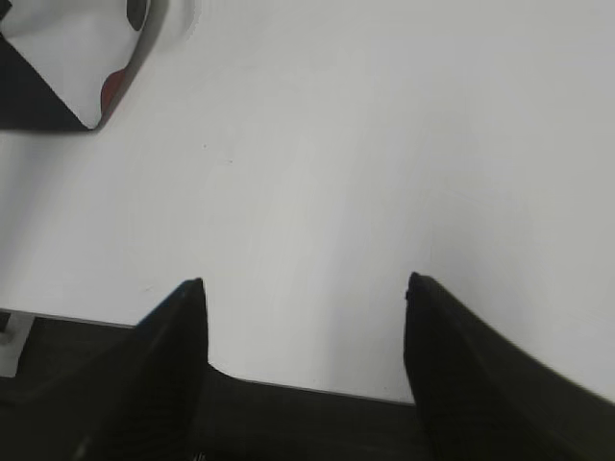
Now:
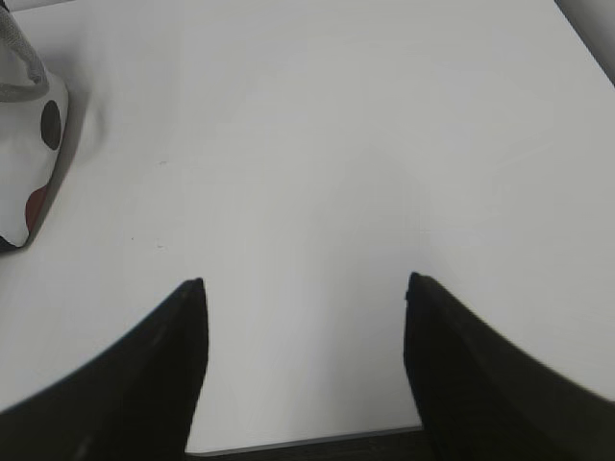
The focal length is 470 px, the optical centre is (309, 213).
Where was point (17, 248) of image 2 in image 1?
[89, 130]
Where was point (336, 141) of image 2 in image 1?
[440, 82]
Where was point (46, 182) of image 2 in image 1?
[125, 65]
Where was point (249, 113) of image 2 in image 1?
[348, 30]
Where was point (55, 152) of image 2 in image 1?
[137, 33]
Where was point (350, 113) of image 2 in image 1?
[462, 52]
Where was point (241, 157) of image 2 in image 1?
[330, 80]
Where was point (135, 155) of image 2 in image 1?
[219, 53]
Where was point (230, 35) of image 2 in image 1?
out of view
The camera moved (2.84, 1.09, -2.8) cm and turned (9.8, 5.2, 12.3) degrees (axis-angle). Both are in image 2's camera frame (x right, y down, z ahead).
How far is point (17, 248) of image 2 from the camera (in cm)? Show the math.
Same point in image 1: (89, 130)
Lens distortion: small
With the camera's turn undone = (89, 130) rotated by (-9.8, -5.2, -12.3) degrees = (32, 264)
Disparity in y = 264 - 248 = 16 px
Pixels from centre = 264 - 213 = 51 px
Depth = (focal length · move down - pixels from centre · move ahead) / disparity = (470 · 1.09 - 51 · (-2.8)) / 16 = (512.3 - (-142.8)) / 16 = 655.1 / 16 = 40.9 cm
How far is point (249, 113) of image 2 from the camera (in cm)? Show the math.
Same point in image 1: (348, 30)
Lens distortion: small
With the camera's turn undone = (348, 30) rotated by (-9.8, -5.2, -12.3) degrees = (275, 118)
Disparity in x = 275 - 249 = 26 px
Pixels from centre = 275 - 309 = -34 px
Depth = (focal length · move right - pixels from centre · move ahead) / disparity = (470 · 2.84 - (-34) · (-2.8)) / 26 = (1334.8 - 95.2) / 26 = 1239.6 / 26 = 47.7 cm
